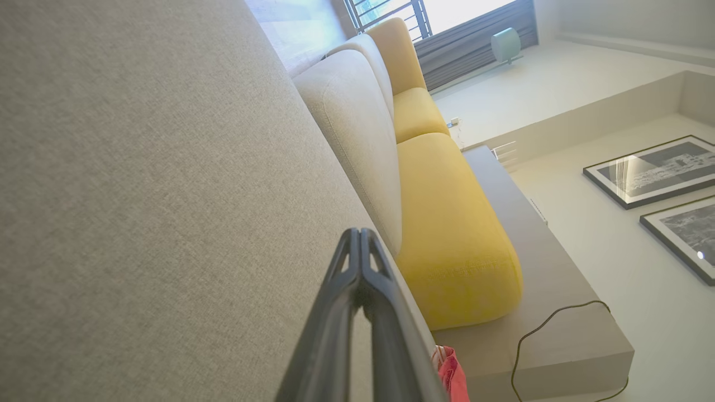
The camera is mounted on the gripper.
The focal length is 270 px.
is the camera less than 2 feet away from the spot at (427, 177)
(Y/N)
Answer:
N.
how much behind the spot at (425, 196) is the spot at (519, 167)
Answer:
2.9 feet.
At what distance from the camera does the spot at (338, 28) appear?
Answer:
9.2 feet.
What's the depth to the spot at (277, 253)?
Answer:
0.8 feet.
I need to know if the spot at (190, 158) is closer than 0.3 feet to the camera. (Y/N)
Answer:
N.
